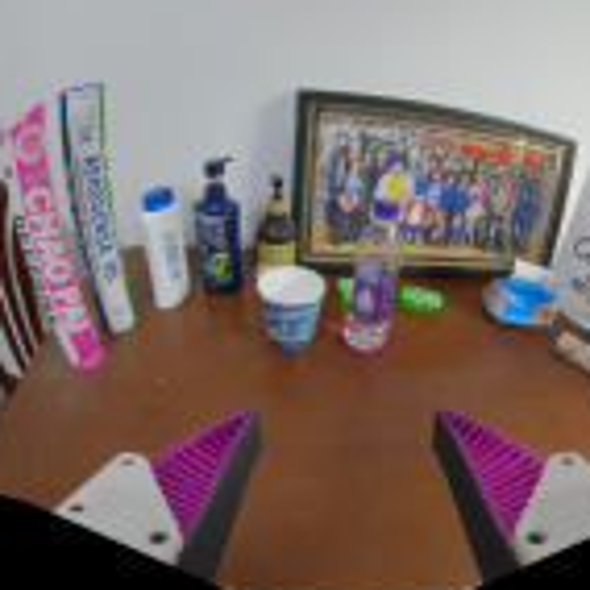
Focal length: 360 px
Operator: In this image, is the brown bottle @ x=280, y=222 over 30 cm away from the camera? Reply YES or NO.
Robot: YES
Operator: Give the 3D distance separating the brown bottle @ x=280, y=222 and the white bottle @ x=164, y=247. (Unit: centimeters) Roughly is fine. Just the number.
Robot: 20
Operator: does the spot at pixel x=371, y=562 sit further than 48 cm away from the lens
Reply YES or NO.
Robot: NO
Operator: I'm trying to tell which is farther from the camera, the white bottle @ x=164, y=247 or the brown table @ x=342, y=459.
Robot: white bottle
Operator: distance from camera to the dark spray bottle @ x=218, y=230? (Unit: centimeters) Roughly is fine. Just the number.
Robot: 57
